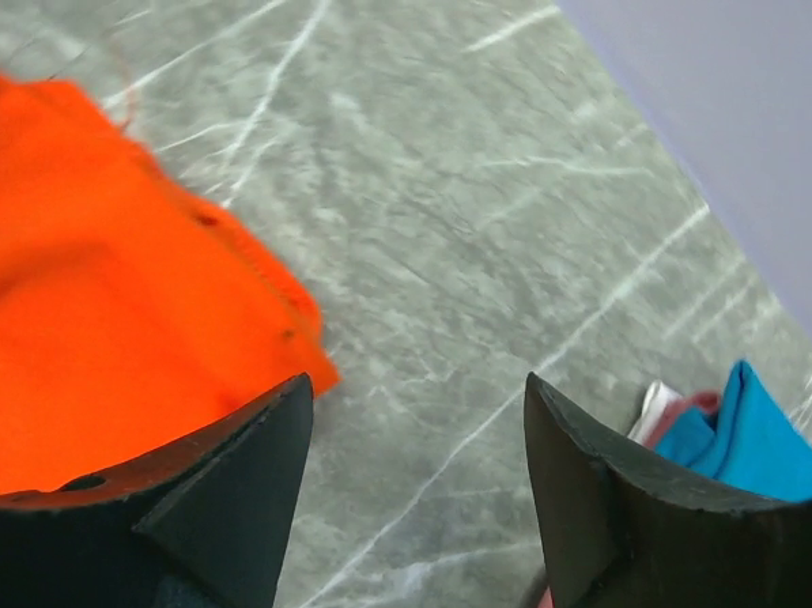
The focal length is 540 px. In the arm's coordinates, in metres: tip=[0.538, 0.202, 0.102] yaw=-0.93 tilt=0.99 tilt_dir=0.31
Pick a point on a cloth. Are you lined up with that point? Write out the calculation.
Cloth: pixel (144, 316)
Going straight down, the gripper lands at: (335, 374)
Gap right in the picture ≈ -0.070 m
Gap up in the picture ≈ 0.021 m
Picture right, in the arm's axes = (cos(yaw), sin(yaw)) = (cos(-0.93), sin(-0.93)) = (0.598, -0.802)
Picture up, in the arm's axes = (-sin(yaw), cos(yaw)) = (0.802, 0.598)
Move = gap right · picture right + gap up · picture up = -0.070 · (0.598, -0.802) + 0.021 · (0.802, 0.598) = (-0.025, 0.069) m
New position = tip + move = (0.538, 0.202) + (-0.025, 0.069) = (0.513, 0.271) m
Length of the move = √((-0.025)² + 0.069²) = 0.073 m
Lined up (within 0.02 m)? 0.073 ≥ 0.02, so no
